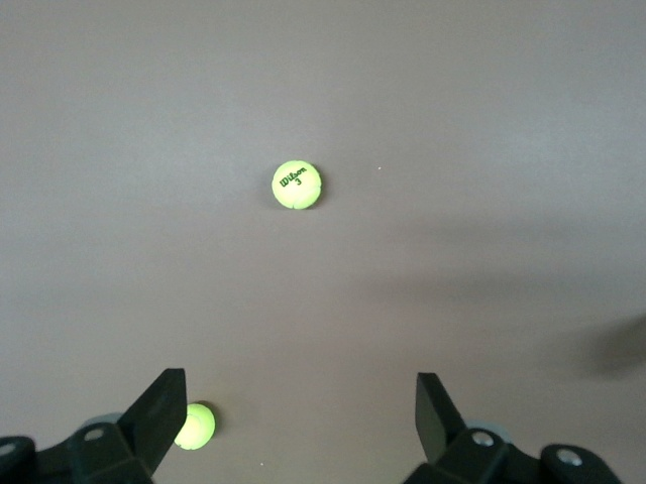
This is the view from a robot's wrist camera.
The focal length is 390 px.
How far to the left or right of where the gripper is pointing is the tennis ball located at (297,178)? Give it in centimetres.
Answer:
Should be 2.9 cm to the left.
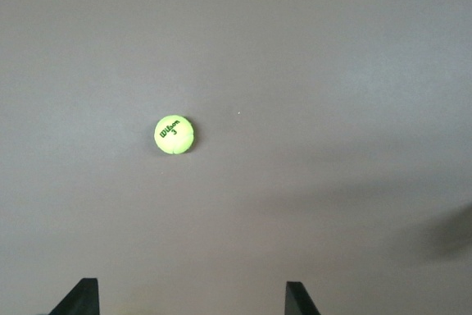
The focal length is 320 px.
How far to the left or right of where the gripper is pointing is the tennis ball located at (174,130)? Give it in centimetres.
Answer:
Should be 5.5 cm to the left.
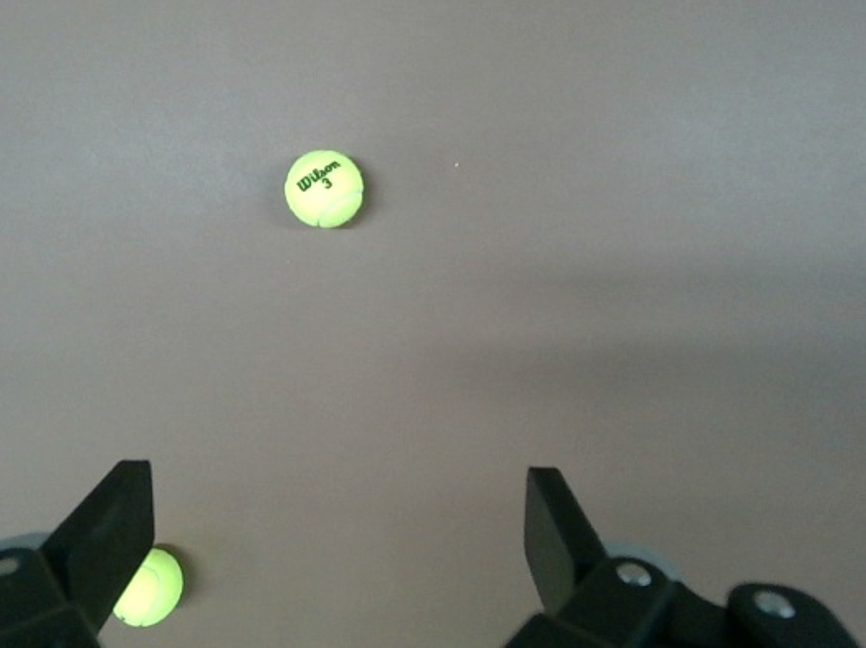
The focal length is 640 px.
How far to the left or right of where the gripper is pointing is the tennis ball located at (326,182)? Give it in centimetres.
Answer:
Should be 3.5 cm to the left.
